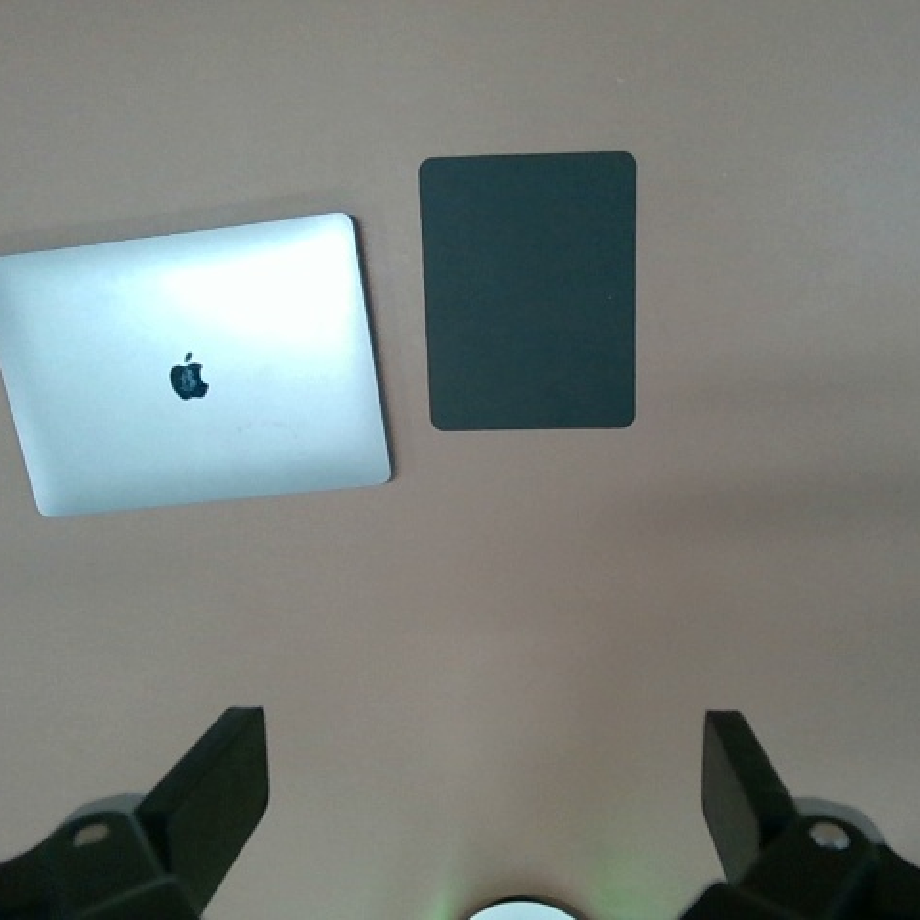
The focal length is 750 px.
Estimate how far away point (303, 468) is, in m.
0.611
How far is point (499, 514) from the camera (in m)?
0.619
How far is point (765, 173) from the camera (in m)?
0.556
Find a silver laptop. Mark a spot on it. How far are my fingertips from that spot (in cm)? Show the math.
Where the fingertips would meet: pixel (484, 749), depth ≈ 16.4 cm
Silver laptop: pixel (183, 368), depth ≈ 59.6 cm
Ahead = object depth - fingertip depth = 59.6 - 16.4 = 43.2 cm
Right of the fingertips ≈ -27.0 cm
Down from the fingertips ≈ -14.2 cm
Total distance = sqrt(ahead^2 + right^2 + down^2) = sqrt(43.2^2 + (-27.0)^2 + (-14.2)^2) = 52.9 cm
